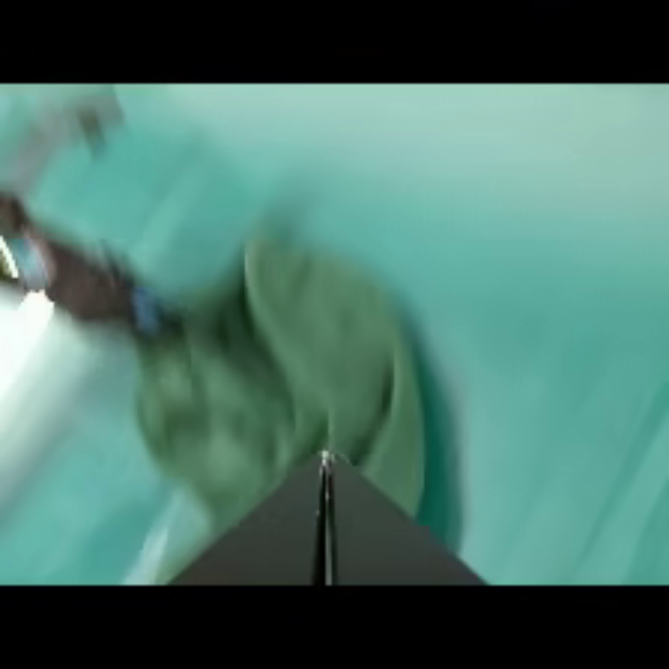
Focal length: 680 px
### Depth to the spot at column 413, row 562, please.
111 mm.

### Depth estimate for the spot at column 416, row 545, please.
118 mm.

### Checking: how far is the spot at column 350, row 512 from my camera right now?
137 mm.

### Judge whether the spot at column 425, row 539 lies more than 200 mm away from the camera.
No.

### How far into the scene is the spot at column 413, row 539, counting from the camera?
121 mm.

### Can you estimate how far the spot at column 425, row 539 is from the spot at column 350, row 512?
19 mm.

